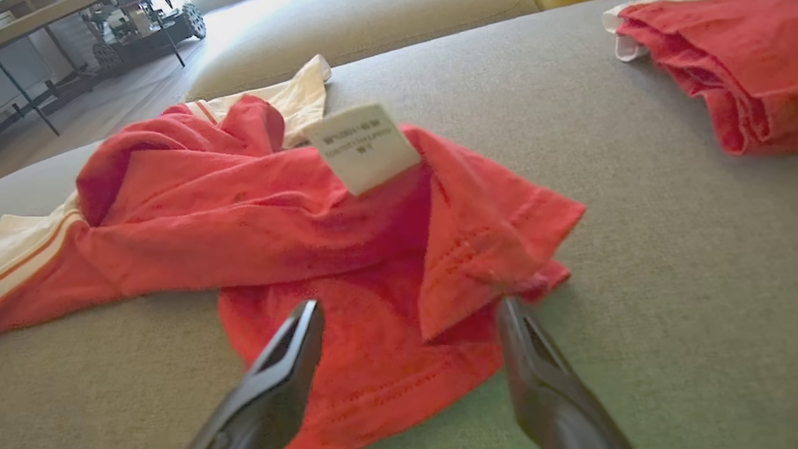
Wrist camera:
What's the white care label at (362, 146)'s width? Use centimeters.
2.5cm
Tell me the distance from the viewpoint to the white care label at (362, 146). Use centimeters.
13.9cm
